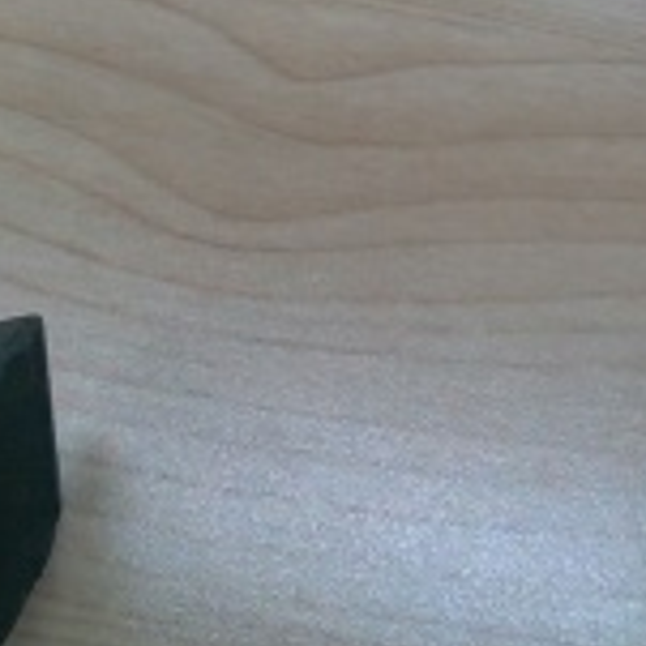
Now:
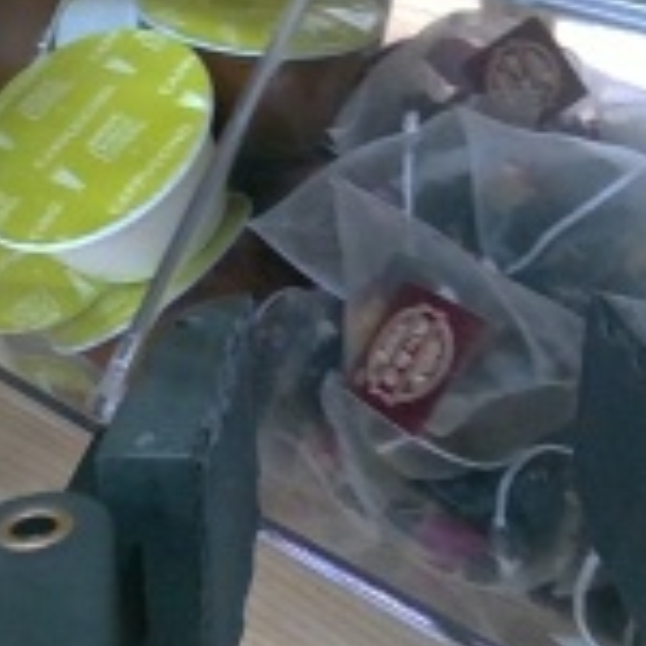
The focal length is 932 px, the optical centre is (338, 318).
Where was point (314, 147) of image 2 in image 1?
out of view
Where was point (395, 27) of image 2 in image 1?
out of view
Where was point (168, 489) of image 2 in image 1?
on the gripper
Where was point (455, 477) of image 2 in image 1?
out of view
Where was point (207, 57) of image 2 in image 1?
out of view
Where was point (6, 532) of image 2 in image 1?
on the gripper
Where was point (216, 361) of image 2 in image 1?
on the gripper
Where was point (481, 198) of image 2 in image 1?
out of view
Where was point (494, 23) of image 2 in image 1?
out of view
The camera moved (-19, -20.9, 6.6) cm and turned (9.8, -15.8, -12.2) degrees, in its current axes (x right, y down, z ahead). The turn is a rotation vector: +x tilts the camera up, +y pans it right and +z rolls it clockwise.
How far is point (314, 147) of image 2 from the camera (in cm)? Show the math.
Same point in image 1: out of view, so can't triangulate
Depth by eye ≈ 18.3 cm
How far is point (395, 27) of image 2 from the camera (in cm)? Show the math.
Same point in image 1: out of view, so can't triangulate
Depth by eye ≈ 19.6 cm
